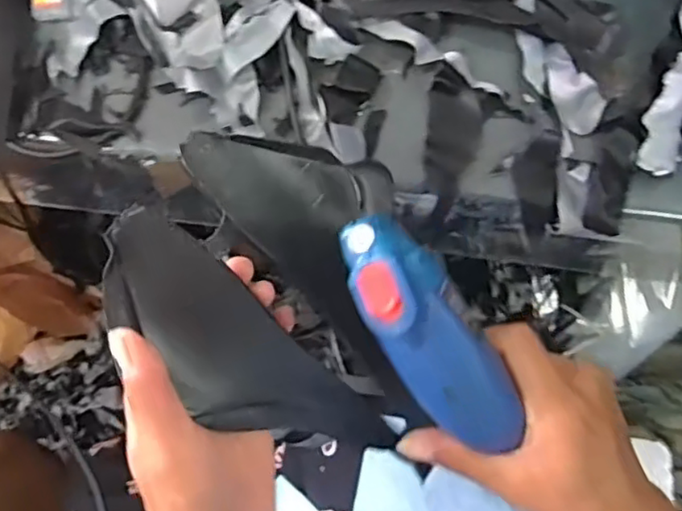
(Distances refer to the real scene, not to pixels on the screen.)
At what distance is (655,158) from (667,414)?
799 millimetres

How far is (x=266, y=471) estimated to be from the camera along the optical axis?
0.31m

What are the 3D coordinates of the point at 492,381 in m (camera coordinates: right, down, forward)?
(0.069, 0.058, 0.304)

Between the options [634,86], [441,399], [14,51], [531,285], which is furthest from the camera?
[531,285]

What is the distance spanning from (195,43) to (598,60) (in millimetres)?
280

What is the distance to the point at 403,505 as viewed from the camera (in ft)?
1.66

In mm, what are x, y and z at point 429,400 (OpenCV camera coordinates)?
(40, 67, 303)

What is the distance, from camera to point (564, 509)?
30.6cm

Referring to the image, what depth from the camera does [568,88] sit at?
46.4 centimetres

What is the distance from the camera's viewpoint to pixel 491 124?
46.1 centimetres

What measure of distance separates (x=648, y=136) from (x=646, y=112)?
1.9 cm

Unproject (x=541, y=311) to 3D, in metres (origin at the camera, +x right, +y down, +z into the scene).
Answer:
(0.345, 0.096, 1.153)

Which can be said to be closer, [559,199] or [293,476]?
[559,199]

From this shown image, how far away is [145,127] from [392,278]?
0.24 meters

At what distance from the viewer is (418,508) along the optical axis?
1.638 ft

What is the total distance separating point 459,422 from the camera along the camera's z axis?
12.08 inches

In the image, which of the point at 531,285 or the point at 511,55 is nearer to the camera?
the point at 511,55

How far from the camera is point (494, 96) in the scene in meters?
0.46

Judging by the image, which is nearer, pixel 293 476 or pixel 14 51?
pixel 14 51

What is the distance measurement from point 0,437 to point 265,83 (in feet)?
2.90

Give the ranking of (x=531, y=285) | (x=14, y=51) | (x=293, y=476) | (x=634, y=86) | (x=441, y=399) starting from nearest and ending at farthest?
(x=441, y=399)
(x=14, y=51)
(x=634, y=86)
(x=293, y=476)
(x=531, y=285)

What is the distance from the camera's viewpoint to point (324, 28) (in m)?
0.44

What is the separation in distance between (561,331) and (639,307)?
0.13 metres
